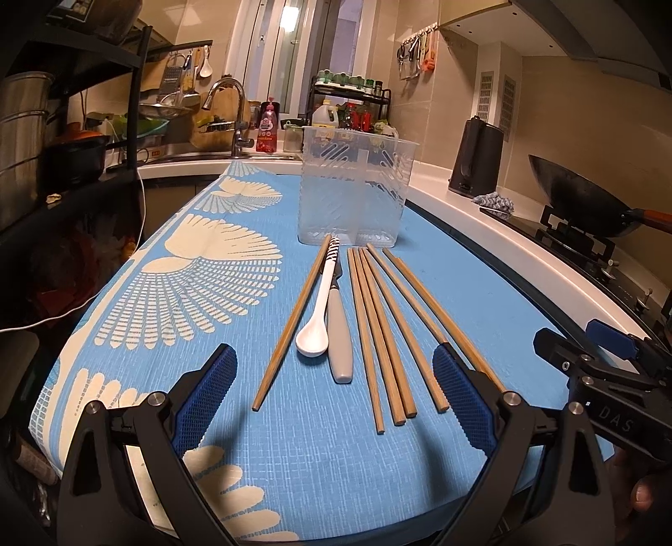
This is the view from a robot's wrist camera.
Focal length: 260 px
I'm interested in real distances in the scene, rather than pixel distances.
| the spot at (x=434, y=149) to the spot at (x=453, y=130) dist | 13.3 centimeters |
| the spot at (x=275, y=359) distance from lens | 15.9 centimeters |
| range delta the spot at (x=414, y=80) minus the spot at (x=230, y=202) | 43.3 centimeters |
| 3D dist the spot at (x=412, y=139) to the spot at (x=414, y=80) | 30.2 centimeters |
| depth at the spot at (x=453, y=130) | 88.9 centimeters |
